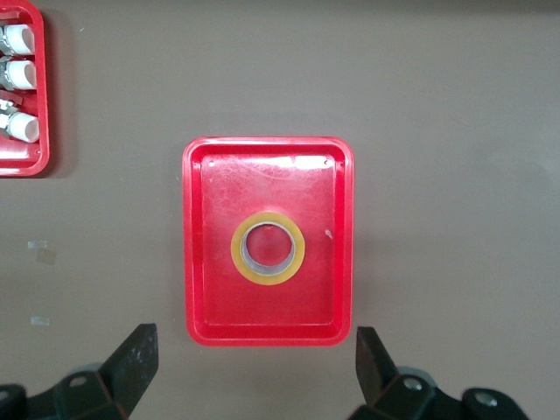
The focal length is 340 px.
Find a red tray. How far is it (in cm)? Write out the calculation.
Position in the image: (298, 178)
Opposite edges: (268, 137), (268, 345)
Size in the image = 345 − 137 = 208 px
Real size ≈ 32.8 cm
Distance = focal length × real size ÷ size in the image = 340 × 32.8 ÷ 208 = 53.6 cm
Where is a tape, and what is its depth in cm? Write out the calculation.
Position in the image: (263, 275)
Opposite edges: (231, 248), (304, 248)
Size in the image = 304 − 231 = 73 px
Real size ≈ 10.9 cm
Distance = focal length × real size ÷ size in the image = 340 × 10.9 ÷ 73 = 50.8 cm
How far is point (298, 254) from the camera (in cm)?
51.2
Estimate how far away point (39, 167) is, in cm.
52.1
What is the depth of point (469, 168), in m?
0.55
